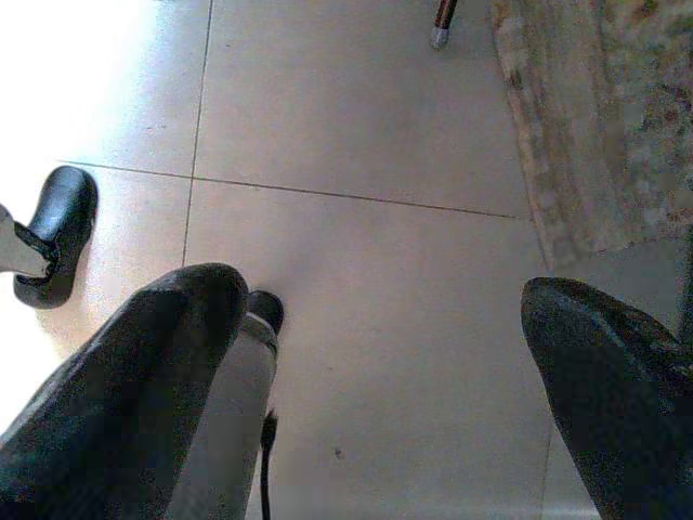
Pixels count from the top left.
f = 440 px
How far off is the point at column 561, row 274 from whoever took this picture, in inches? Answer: about 26.9in
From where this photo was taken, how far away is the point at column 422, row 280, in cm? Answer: about 65.5cm
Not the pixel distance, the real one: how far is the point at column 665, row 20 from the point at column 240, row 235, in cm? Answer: about 70.1cm
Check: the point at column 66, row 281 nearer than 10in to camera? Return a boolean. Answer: false
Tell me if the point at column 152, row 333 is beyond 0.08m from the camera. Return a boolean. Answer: false
